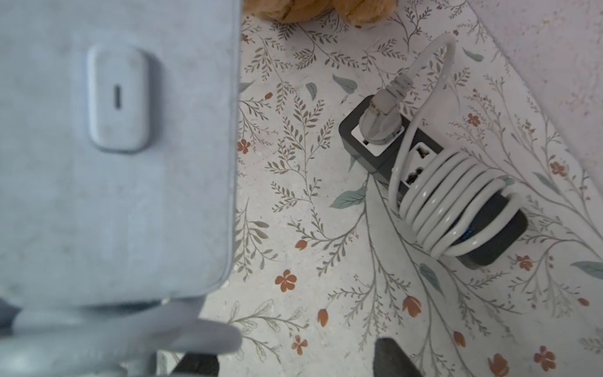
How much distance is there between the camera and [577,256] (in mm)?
279

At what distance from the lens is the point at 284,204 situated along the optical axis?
0.910ft

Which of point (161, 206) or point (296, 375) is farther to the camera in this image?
point (296, 375)

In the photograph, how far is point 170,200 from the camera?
6.3cm

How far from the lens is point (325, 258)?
26.1 cm

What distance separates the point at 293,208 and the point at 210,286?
207mm

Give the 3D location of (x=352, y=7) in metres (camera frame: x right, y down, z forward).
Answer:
(0.053, -0.175, 0.311)

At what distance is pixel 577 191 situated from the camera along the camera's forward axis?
306mm

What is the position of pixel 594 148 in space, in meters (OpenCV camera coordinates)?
(0.320, -0.041, 0.333)

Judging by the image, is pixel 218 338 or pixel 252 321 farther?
pixel 252 321

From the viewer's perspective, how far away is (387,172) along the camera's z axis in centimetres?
25.4

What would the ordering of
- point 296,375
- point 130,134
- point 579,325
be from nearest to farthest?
point 130,134 → point 296,375 → point 579,325

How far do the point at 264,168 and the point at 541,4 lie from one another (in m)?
0.365

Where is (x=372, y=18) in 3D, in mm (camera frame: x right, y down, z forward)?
(72, -163, 306)

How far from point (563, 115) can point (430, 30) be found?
18.1 centimetres

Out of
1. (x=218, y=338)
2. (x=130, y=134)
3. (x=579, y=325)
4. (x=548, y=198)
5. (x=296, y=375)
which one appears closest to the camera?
(x=130, y=134)

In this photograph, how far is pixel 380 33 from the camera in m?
0.374

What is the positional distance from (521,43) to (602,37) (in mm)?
83

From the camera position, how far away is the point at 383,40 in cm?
36.9

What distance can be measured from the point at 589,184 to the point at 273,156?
1.059ft

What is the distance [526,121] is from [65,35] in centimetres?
40.9

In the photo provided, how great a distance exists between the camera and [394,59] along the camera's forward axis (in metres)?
0.359

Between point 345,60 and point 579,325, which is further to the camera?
point 345,60
